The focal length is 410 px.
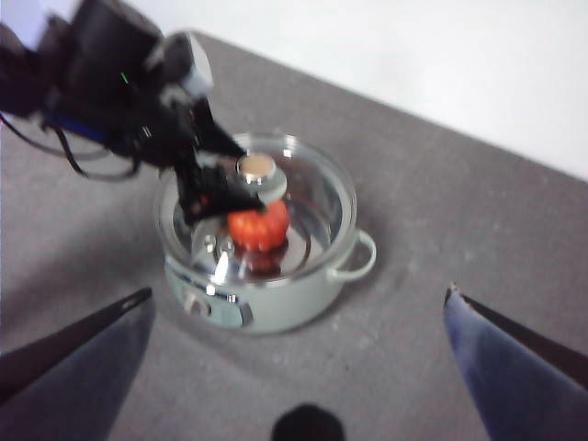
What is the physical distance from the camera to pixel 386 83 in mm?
840

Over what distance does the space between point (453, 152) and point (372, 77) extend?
0.229m

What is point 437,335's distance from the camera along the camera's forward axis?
0.544 metres

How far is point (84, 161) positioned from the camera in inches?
28.76

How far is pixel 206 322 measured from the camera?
54.6 centimetres

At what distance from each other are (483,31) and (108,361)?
2.452ft

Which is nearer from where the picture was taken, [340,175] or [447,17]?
[340,175]

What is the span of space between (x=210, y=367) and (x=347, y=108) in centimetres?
56.9

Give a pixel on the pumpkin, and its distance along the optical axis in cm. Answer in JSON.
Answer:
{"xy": [257, 226], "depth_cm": 52.6}

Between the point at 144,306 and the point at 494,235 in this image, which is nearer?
the point at 144,306

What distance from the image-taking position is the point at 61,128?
14.08 inches

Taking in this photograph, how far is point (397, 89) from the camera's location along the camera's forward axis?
32.92 inches

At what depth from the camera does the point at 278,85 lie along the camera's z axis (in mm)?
896

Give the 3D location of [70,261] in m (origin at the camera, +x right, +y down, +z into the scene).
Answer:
(-0.332, 0.061, 0.598)

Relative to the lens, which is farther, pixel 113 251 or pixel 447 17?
pixel 447 17

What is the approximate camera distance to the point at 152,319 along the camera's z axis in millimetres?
124

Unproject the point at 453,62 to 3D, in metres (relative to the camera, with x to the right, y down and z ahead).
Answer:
(0.269, -0.276, 0.736)

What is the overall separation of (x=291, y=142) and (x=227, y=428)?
0.358 metres
